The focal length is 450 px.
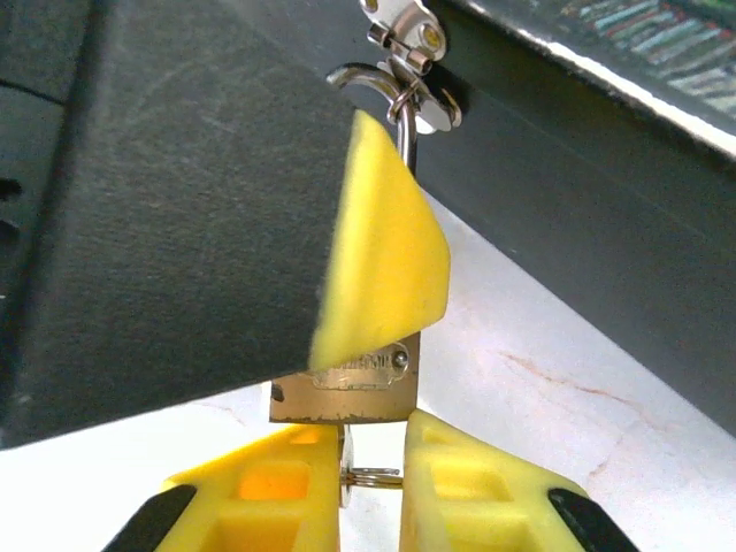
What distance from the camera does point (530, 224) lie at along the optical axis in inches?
4.42

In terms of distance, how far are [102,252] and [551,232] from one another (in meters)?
0.095

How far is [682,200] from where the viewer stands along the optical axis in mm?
70

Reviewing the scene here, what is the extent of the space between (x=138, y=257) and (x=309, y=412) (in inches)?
1.72

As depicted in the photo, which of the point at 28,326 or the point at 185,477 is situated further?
the point at 185,477

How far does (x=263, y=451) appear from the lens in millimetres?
75

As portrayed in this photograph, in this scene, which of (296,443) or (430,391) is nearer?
(296,443)

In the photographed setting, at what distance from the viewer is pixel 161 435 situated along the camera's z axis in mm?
147

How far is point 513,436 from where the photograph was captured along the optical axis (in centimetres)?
12.4

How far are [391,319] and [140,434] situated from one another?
0.126 m

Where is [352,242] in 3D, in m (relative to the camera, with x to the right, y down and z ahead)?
(-0.002, -0.004, 0.055)

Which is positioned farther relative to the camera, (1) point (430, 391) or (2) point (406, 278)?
(1) point (430, 391)

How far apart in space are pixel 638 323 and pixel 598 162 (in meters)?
0.051

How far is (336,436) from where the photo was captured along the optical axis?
8.0 cm

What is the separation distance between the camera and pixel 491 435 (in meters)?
0.126

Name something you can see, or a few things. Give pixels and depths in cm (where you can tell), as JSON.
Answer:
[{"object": "key", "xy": [370, 474]}, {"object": "brass padlock", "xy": [345, 395], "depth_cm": 7.7}, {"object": "hasp", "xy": [403, 29], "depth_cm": 8.8}]

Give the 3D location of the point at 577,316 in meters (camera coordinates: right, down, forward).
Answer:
(0.061, 0.012, 0.130)

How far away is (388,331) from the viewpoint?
0.062 metres
